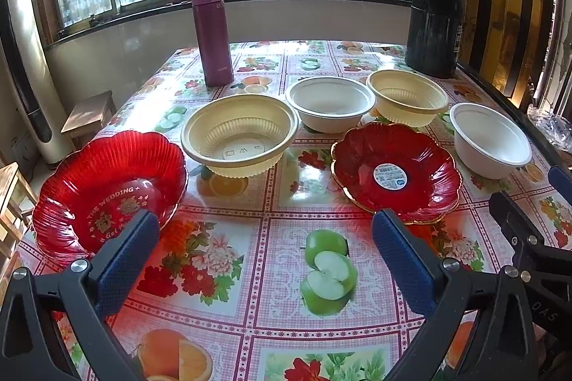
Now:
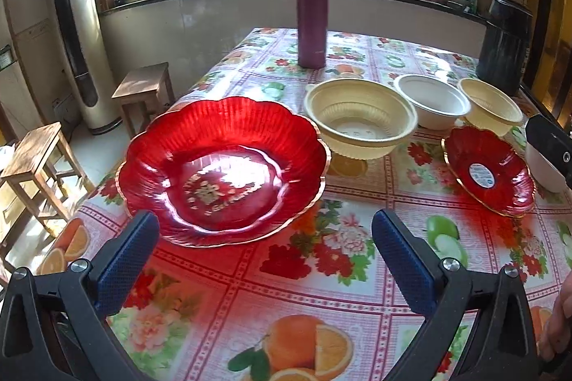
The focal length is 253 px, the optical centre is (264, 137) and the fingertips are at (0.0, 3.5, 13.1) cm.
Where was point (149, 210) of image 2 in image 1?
[54, 240]
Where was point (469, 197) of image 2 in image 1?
[357, 206]
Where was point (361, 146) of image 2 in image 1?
[230, 167]
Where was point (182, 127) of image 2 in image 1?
[84, 165]
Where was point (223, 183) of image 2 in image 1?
[116, 212]
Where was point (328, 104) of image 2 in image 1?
[217, 124]
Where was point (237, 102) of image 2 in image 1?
[127, 136]
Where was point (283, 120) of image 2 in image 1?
[163, 148]
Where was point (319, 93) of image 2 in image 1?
[203, 115]
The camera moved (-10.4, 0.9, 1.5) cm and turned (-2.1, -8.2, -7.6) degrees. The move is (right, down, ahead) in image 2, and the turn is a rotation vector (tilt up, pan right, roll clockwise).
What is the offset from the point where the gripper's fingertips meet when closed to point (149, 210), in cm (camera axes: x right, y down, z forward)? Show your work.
Same point in image 1: (54, 240)
Lens distortion: too large to triangulate
Depth by eye ≈ 20.8 cm
Right of the camera ≈ -10.5 cm
Down from the camera ≈ 6.7 cm
Offset = (right, down, depth) − fingertips = (-10.5, 6.7, 20.8) − (0.0, 3.5, 13.1) = (-10.5, 3.2, 7.7) cm
Would closing now pinch that exact spot? no
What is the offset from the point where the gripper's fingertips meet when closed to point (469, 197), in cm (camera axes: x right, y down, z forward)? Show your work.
Same point in image 1: (357, 206)
Lens distortion: too large to triangulate
Depth by eye ≈ 21.7 cm
Right of the camera ≈ 24.0 cm
Down from the camera ≈ 7.1 cm
Offset = (right, down, depth) − fingertips = (24.0, 7.1, 21.7) − (0.0, 3.5, 13.1) = (24.0, 3.6, 8.6) cm
Would closing now pinch that exact spot? no
